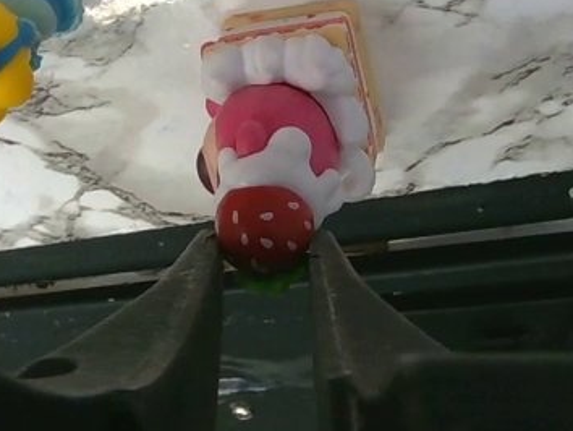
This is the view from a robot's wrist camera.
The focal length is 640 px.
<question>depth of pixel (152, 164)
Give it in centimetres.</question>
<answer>21.8 centimeters.</answer>
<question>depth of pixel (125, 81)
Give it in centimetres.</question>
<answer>19.6 centimeters.</answer>
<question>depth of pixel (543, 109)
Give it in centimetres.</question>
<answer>17.5 centimeters.</answer>
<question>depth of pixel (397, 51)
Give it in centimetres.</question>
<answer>17.2 centimeters.</answer>
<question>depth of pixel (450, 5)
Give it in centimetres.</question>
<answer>16.0 centimeters.</answer>
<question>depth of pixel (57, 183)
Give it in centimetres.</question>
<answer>23.4 centimeters.</answer>
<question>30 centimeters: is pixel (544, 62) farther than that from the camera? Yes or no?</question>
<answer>No.</answer>
